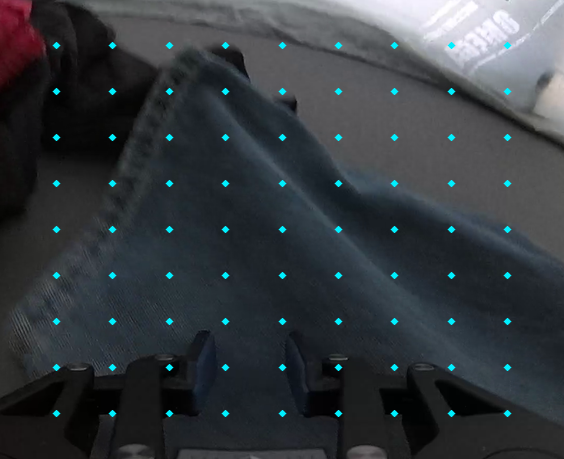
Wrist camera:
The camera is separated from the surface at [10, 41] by 0.163m.
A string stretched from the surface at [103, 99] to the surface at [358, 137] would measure 0.183m.
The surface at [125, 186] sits 0.183m from the camera.
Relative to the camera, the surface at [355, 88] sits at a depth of 0.336m.
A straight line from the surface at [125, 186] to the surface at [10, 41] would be 0.114m long.
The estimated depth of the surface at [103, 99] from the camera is 0.221m.
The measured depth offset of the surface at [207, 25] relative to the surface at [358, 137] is 0.076m.
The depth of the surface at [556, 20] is 0.280m.
